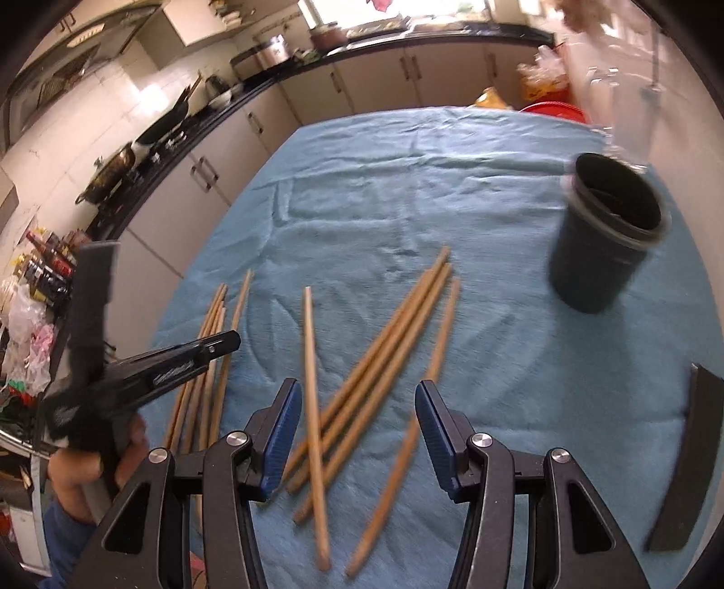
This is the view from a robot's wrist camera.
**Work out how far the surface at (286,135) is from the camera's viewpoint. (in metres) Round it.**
1.29 metres

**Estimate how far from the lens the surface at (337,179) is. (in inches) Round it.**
14 inches

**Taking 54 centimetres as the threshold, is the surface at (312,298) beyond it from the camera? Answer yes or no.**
no

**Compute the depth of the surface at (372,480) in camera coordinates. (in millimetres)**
165 millimetres

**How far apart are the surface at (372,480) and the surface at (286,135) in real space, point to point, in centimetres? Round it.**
164 centimetres

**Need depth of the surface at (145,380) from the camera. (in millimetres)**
115 millimetres

